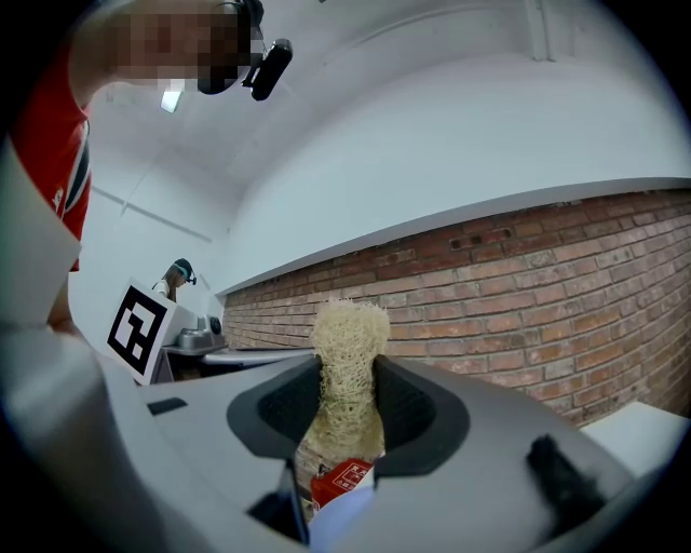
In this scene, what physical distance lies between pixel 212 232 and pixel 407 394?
2687mm

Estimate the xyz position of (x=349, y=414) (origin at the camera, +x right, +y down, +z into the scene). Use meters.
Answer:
(0.001, 0.098, 0.095)

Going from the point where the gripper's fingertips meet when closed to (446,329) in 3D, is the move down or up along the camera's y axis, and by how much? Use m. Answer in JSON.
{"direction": "down", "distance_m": 0.124}

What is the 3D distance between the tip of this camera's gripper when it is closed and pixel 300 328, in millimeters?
830

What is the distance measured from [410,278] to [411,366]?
1.827 feet

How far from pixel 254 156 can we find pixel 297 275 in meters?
2.045

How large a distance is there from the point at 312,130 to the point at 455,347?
7.351 ft

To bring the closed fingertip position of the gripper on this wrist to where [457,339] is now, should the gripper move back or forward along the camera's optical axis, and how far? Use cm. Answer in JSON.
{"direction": "forward", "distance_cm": 34.1}

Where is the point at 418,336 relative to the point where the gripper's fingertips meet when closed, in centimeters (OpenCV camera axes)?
(25.4, 15.6, 41.5)

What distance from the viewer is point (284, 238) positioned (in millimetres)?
953

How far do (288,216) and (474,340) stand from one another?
1.156 m

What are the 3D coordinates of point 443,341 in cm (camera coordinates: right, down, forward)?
(31.5, 21.5, 47.0)

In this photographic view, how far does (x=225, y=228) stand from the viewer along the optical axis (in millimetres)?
2009

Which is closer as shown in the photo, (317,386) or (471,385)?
(471,385)

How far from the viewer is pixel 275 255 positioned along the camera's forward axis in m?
0.959

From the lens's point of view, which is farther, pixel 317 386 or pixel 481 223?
pixel 481 223

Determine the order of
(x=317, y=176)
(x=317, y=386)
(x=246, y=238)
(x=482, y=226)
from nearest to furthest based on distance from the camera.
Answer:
(x=317, y=386) < (x=482, y=226) < (x=317, y=176) < (x=246, y=238)

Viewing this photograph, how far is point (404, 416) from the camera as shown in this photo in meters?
0.069

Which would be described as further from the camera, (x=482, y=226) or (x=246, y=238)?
(x=246, y=238)

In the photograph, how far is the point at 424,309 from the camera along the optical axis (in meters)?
0.538

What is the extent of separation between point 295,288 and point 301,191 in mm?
662

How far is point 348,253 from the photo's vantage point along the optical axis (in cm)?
81.7

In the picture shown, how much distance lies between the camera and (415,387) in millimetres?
66

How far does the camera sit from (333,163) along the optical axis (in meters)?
0.914

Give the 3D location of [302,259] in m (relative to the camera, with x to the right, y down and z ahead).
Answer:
(-0.230, -0.086, 0.819)

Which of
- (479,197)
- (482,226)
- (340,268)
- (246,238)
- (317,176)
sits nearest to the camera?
(479,197)

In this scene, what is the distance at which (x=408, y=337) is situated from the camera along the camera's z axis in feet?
1.774
